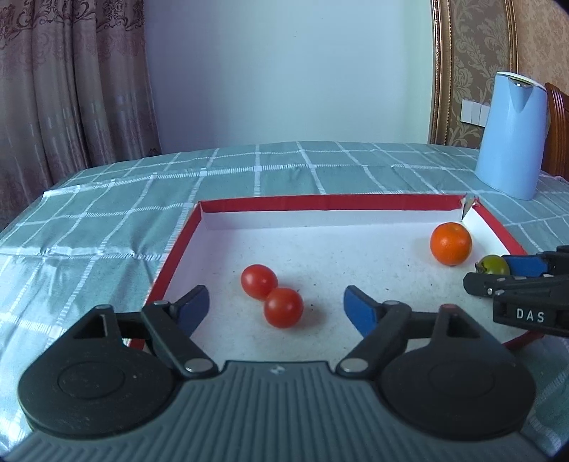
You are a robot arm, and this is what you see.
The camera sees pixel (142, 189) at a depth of 384 millimeters.
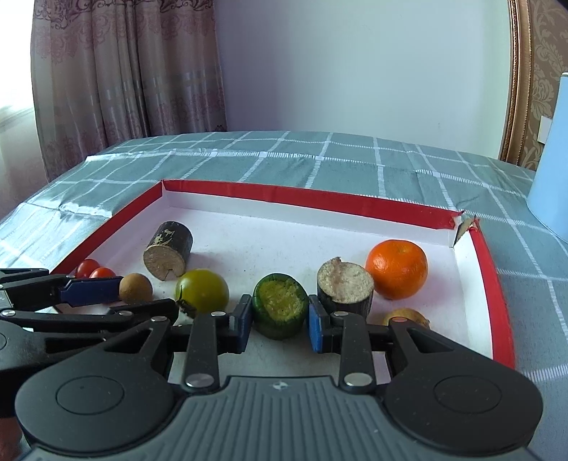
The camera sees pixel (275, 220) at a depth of 256 millimeters.
